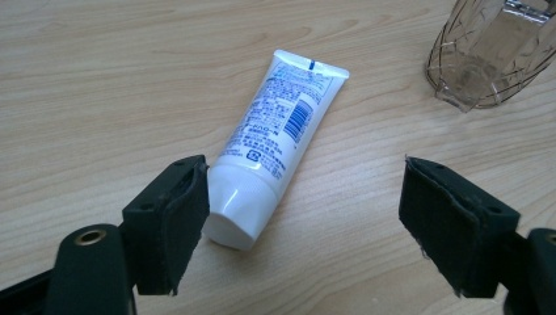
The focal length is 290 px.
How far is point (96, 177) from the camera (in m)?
0.172
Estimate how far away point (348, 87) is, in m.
0.225
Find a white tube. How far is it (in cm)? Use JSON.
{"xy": [253, 167], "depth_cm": 13.7}
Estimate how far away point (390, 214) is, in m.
0.169
